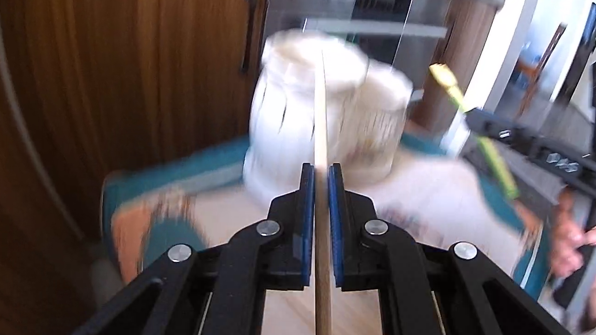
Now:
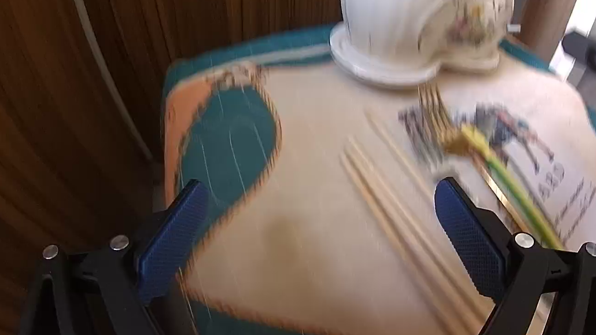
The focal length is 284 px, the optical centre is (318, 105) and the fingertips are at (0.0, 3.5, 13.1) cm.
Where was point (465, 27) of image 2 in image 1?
[359, 151]
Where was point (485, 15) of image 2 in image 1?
[376, 141]
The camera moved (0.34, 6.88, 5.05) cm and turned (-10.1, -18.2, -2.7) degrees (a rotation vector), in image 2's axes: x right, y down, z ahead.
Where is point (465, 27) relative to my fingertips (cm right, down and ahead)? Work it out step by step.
Match in image 1: (359, 151)
Lens distortion: too large to triangulate
Depth by eye ≈ 20.7 cm
Right of the camera ≈ 12.2 cm
Down from the camera ≈ -6.4 cm
Offset = (right, down, depth) − fingertips = (12.2, -6.4, 20.7) − (0.0, 3.5, 13.1) = (12.2, -9.9, 7.6) cm
If I closed now, would that point be between the fingertips? no
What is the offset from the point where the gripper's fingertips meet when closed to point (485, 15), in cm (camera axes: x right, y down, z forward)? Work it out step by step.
Match in image 1: (376, 141)
Lens distortion: too large to triangulate
Depth by eye ≈ 19.9 cm
Right of the camera ≈ 13.9 cm
Down from the camera ≈ -7.4 cm
Offset = (right, down, depth) − fingertips = (13.9, -7.4, 19.9) − (0.0, 3.5, 13.1) = (13.9, -10.9, 6.8) cm
If I closed now, would that point be between the fingertips? no
